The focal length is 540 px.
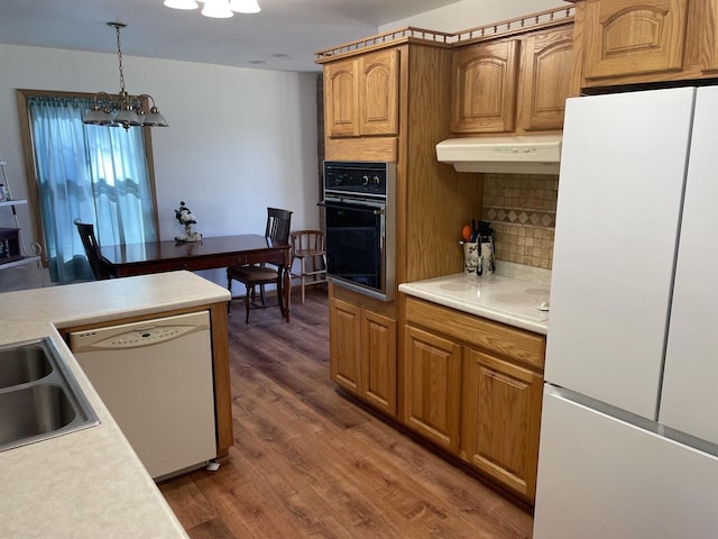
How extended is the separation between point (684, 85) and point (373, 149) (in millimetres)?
1540

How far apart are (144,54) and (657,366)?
483 centimetres

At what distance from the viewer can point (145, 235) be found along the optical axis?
17.1ft

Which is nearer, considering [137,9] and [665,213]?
[665,213]

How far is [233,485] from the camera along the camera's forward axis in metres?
2.55

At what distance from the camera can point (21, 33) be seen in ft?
13.0

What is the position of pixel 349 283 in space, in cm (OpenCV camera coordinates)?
(-6, 8, 311)

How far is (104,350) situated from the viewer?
2221 millimetres

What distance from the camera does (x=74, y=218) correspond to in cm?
482

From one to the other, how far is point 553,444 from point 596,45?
138cm

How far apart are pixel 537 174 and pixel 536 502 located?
154 cm

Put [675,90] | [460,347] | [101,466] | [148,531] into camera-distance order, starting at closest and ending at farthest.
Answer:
[148,531] → [101,466] → [675,90] → [460,347]

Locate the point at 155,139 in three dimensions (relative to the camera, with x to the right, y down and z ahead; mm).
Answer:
(-1956, -1245, 5160)

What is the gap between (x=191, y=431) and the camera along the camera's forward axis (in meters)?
2.54

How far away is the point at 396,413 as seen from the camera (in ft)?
9.81

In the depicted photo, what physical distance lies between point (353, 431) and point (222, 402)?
2.67 ft

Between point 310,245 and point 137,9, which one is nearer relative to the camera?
point 137,9

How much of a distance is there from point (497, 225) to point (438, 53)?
96cm

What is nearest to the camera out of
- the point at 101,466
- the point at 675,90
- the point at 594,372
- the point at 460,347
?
the point at 101,466

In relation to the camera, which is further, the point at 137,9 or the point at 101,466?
the point at 137,9

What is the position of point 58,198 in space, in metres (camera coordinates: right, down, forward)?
(-2.64, -0.63, 4.73)

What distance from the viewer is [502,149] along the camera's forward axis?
2.33 m

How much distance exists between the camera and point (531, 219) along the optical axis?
9.18 feet
